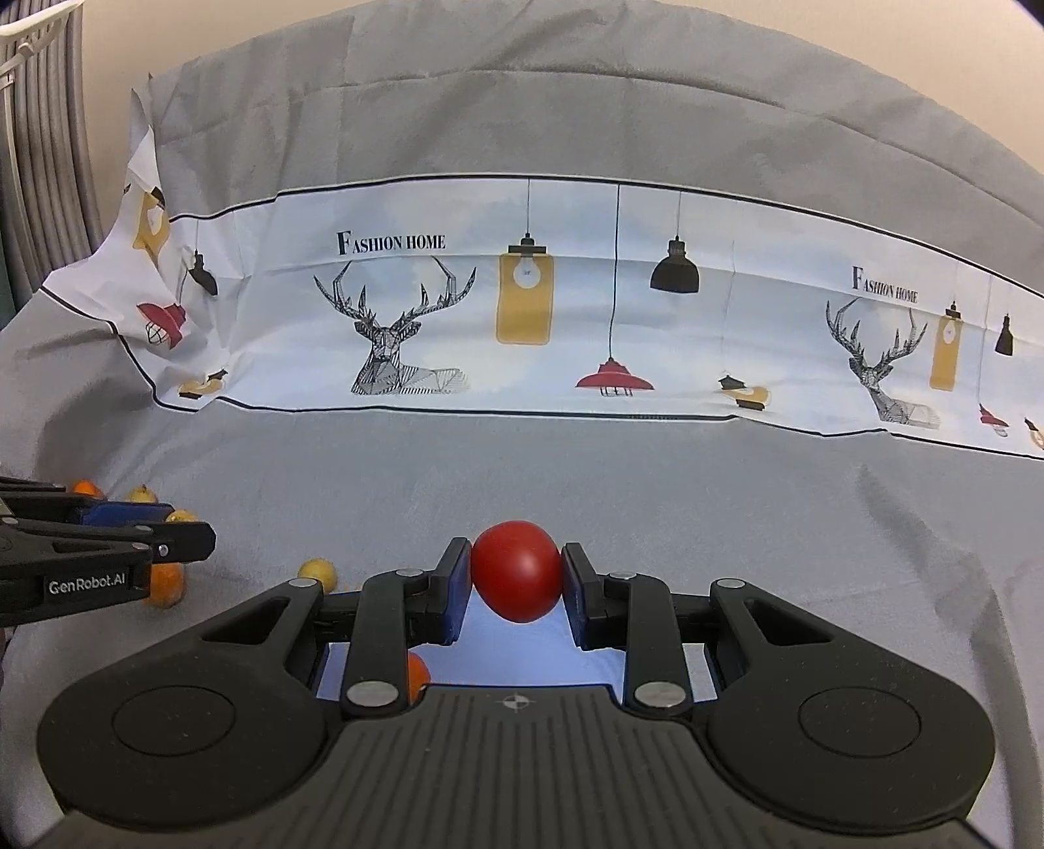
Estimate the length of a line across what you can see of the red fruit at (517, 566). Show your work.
True size ~ 3.0 cm
Opposite edges: (517, 520), (517, 623)
Apparent size = 623 - 520 = 103 px
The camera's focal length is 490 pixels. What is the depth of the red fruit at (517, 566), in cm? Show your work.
Distance from the camera = focal length * true size / apparent size = 490 * 3.0 / 103 = 14.3 cm
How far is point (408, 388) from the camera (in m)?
0.506
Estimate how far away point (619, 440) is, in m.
0.446
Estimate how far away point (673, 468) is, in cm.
41.8
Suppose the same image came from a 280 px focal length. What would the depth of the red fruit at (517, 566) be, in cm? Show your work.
Distance from the camera = focal length * true size / apparent size = 280 * 3.0 / 103 = 8.2 cm
